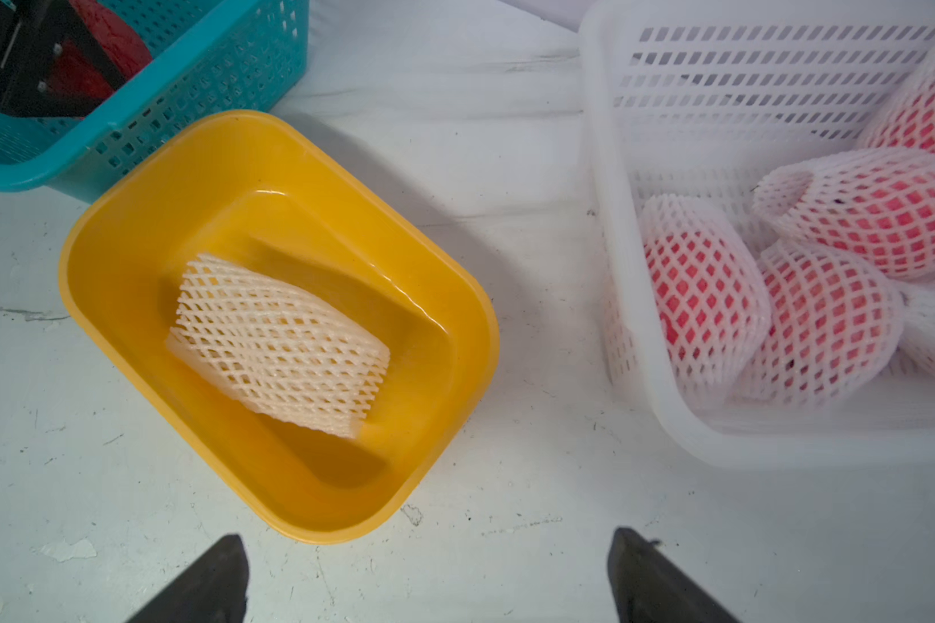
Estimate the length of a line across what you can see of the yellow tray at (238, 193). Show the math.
True span ≈ 16.3 cm
Opposite edges: (175, 427), (390, 209)
Span in the image = sqrt((390 - 175)^2 + (427 - 209)^2) = 306 px
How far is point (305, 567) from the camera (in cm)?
24.1
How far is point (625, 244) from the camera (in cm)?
19.1
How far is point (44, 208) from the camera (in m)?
0.299
